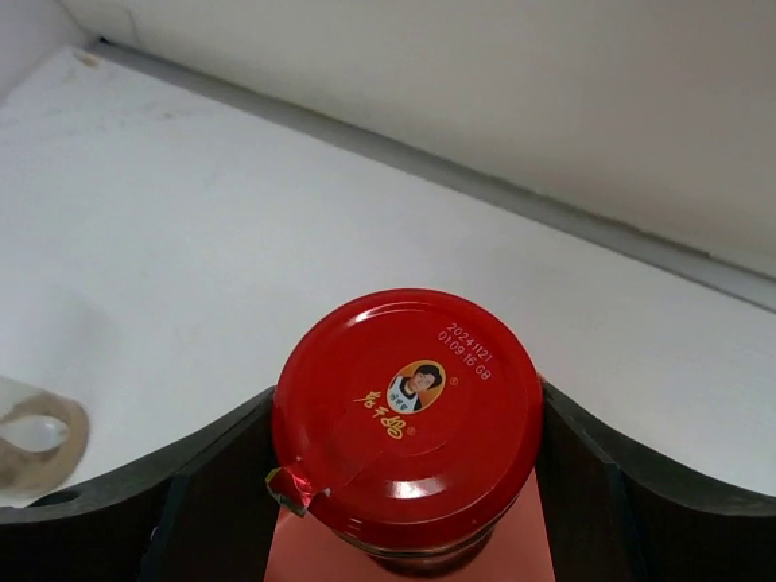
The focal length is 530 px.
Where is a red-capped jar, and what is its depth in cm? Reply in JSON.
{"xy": [408, 403], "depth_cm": 12.1}
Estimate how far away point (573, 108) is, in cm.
28.5
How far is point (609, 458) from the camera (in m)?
0.089
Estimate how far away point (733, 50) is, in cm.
21.5
